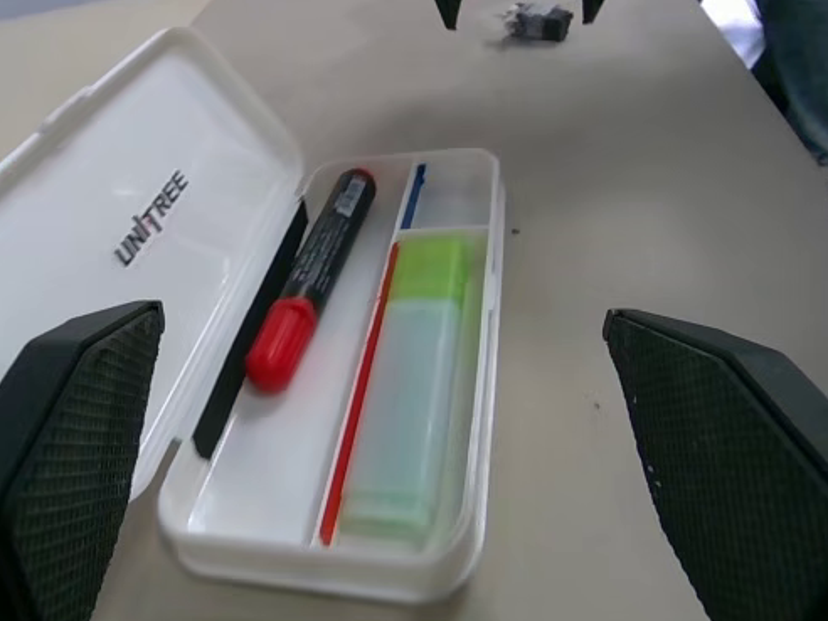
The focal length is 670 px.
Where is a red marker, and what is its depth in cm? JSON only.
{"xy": [290, 325], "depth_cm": 23.9}
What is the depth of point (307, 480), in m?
0.20
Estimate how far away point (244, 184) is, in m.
0.28
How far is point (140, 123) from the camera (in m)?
0.25
